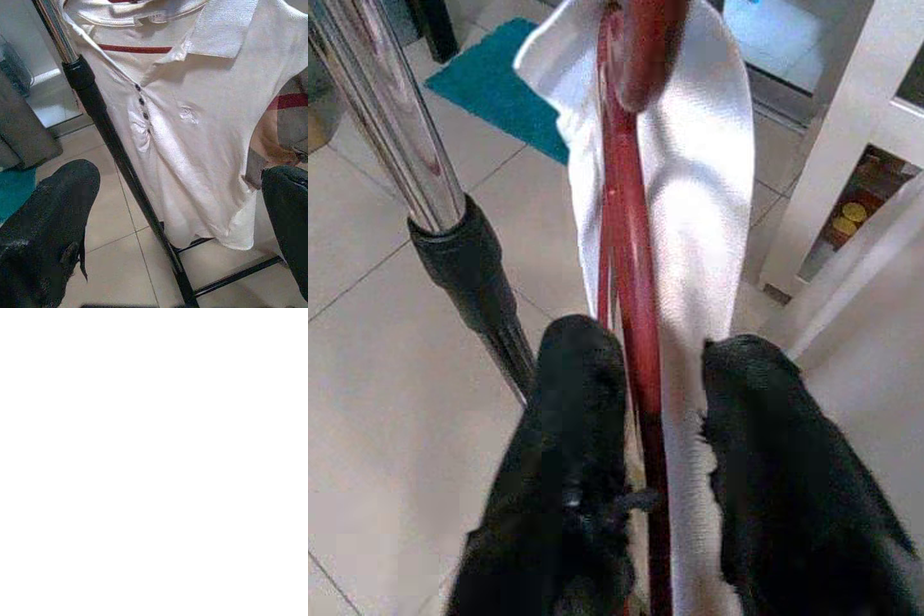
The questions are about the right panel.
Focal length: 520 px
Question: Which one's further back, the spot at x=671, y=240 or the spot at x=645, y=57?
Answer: My answer is the spot at x=671, y=240.

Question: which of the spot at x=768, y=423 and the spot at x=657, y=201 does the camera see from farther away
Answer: That would be the spot at x=657, y=201.

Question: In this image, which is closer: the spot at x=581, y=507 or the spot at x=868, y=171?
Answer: The spot at x=581, y=507 is closer to the camera.

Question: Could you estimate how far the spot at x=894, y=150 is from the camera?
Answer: 62.5 centimeters from the camera.

